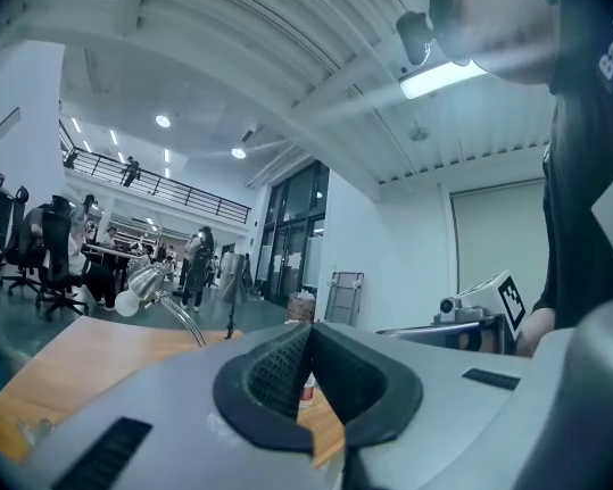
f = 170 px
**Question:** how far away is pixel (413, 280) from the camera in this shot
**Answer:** 7.0 feet

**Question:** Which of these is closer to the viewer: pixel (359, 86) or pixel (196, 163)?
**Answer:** Pixel (359, 86)

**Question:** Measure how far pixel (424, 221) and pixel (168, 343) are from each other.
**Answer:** 9.7 feet

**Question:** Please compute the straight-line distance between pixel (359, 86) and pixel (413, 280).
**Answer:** 7.8 feet

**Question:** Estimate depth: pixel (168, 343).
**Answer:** 2.1 feet

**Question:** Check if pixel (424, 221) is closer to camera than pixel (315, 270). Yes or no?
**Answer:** Yes

